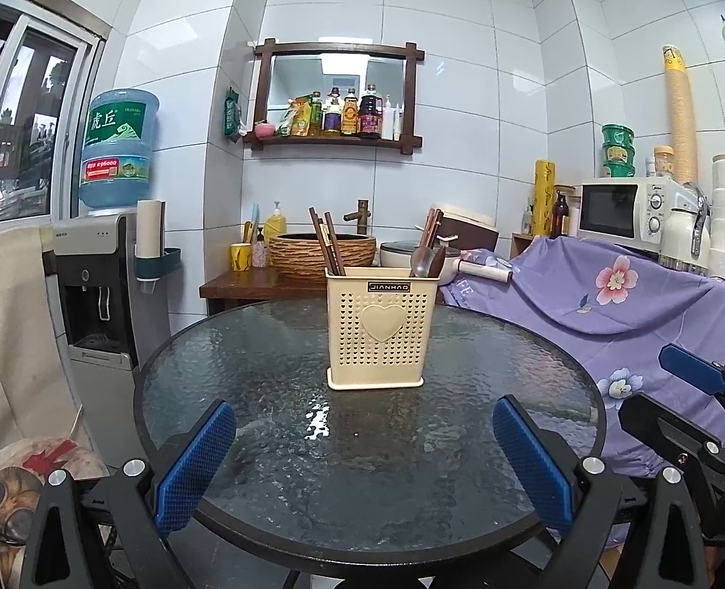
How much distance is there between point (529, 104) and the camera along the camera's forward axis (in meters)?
1.291

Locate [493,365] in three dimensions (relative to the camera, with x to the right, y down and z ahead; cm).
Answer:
(22.6, 12.1, 51.1)

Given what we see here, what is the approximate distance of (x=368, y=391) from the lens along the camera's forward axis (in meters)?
0.424

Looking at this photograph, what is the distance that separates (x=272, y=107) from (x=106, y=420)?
1.470m

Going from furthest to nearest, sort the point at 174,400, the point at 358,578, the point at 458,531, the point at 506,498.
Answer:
1. the point at 174,400
2. the point at 506,498
3. the point at 458,531
4. the point at 358,578

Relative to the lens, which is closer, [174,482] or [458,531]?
[174,482]

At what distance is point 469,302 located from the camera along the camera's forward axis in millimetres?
1000

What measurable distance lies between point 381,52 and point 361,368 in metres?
1.425

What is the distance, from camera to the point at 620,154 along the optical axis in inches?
33.07

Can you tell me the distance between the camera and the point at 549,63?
3.810 ft

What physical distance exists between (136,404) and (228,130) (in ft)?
3.367

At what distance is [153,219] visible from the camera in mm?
758

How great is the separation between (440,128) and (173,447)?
154.4 cm

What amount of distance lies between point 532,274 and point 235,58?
4.658ft

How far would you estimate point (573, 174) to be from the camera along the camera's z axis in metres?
1.178

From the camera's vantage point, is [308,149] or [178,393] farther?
[308,149]

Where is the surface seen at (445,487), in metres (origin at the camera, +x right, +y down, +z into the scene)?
(0.077, 0.179, 0.253)

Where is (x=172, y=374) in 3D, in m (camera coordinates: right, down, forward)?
(-0.291, 0.120, 0.419)

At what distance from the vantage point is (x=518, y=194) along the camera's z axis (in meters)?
1.414

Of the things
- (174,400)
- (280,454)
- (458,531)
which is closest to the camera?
(458,531)

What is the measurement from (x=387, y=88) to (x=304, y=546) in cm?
157.8

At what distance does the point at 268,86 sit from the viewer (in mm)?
1207

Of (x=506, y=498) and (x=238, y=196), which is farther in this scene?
(x=238, y=196)
